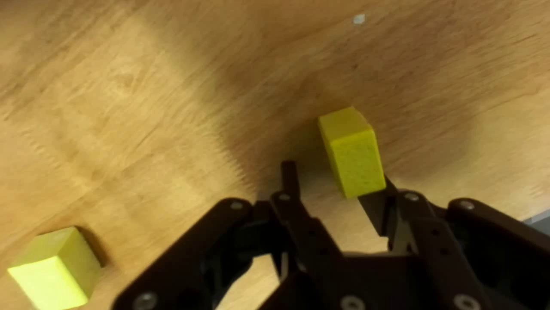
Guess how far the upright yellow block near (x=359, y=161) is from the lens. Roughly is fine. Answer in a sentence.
Along the camera's viewing axis, the upright yellow block near (x=359, y=161) is 0.13 m out.
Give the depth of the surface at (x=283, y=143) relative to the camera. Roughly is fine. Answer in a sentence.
The camera depth at the surface at (x=283, y=143) is 0.16 m.
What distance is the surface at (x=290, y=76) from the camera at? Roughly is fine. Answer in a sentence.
The depth of the surface at (x=290, y=76) is 0.15 m.
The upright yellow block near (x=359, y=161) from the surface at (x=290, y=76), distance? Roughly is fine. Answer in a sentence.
Going straight from the upright yellow block near (x=359, y=161) to the surface at (x=290, y=76) covers 0.05 m.
